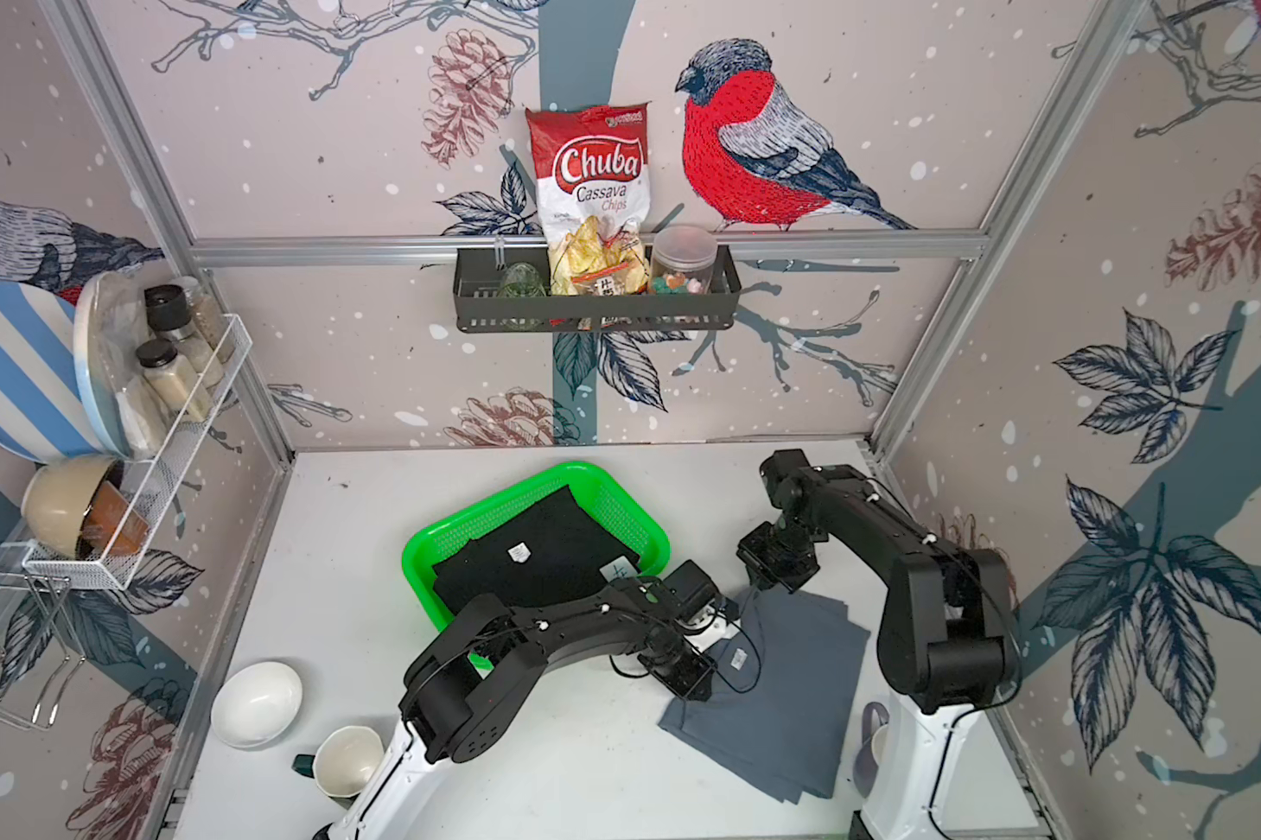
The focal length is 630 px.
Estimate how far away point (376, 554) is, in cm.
107.9
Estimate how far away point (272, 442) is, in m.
1.219
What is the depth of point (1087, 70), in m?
0.762
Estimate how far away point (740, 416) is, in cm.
125.7
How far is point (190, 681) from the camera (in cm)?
98.0
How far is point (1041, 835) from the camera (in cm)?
81.4
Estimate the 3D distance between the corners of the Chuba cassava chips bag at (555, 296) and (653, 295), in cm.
14.2
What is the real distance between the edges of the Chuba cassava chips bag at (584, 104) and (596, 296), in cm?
23.7
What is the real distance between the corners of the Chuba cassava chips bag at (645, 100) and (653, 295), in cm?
24.8
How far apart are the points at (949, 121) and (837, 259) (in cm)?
21.9
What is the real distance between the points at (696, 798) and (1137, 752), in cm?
51.8
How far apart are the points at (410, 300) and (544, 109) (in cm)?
35.5
